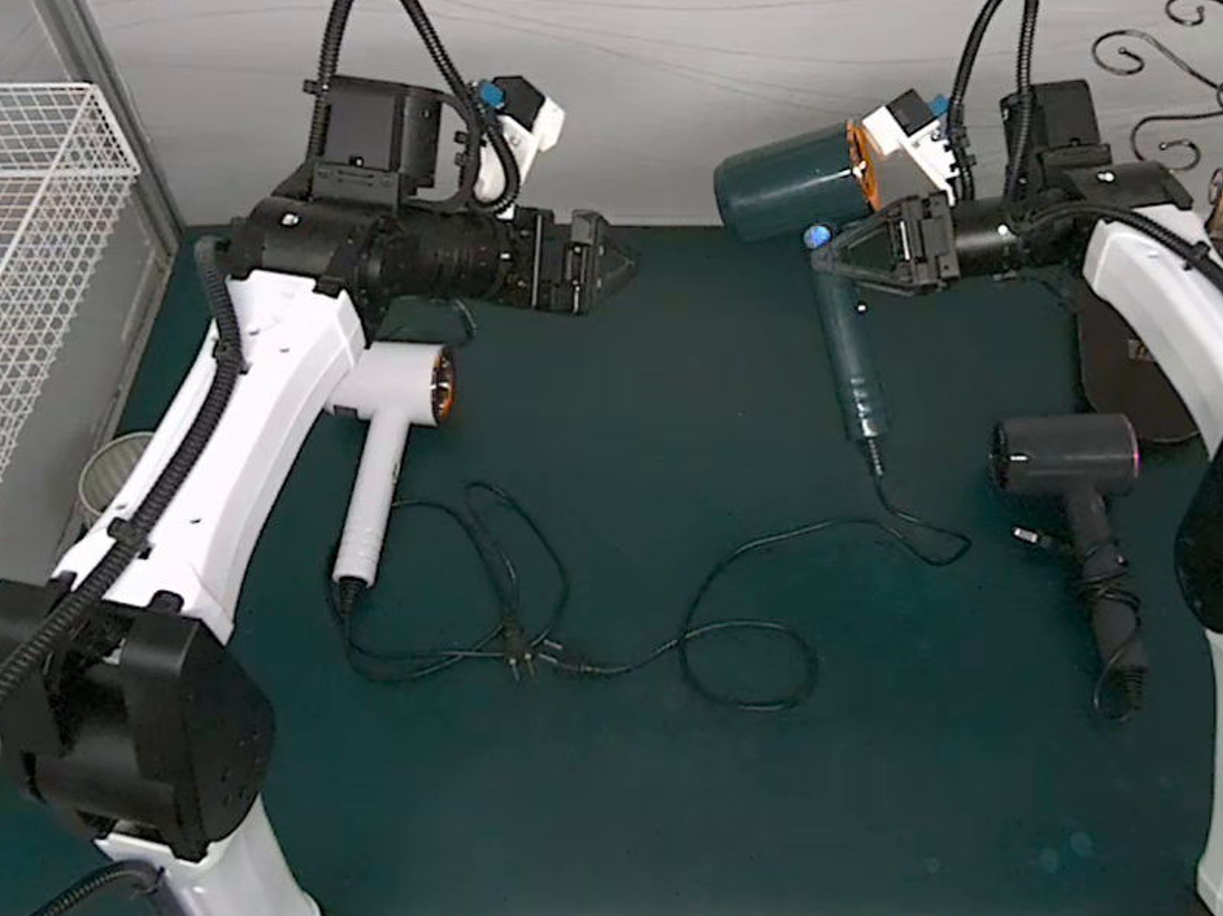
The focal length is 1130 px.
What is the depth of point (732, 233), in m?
0.857
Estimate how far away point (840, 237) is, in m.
0.838
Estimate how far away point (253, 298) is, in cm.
55.8
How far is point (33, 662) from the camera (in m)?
0.415
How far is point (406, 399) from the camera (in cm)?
103.9
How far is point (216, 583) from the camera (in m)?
0.484
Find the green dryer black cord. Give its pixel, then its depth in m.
(551, 673), 0.914 m
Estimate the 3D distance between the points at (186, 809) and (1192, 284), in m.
0.586
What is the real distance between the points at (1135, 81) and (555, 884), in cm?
75.9
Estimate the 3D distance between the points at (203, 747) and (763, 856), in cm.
50.5
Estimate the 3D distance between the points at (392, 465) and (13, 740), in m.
0.540
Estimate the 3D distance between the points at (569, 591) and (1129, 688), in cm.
45.6
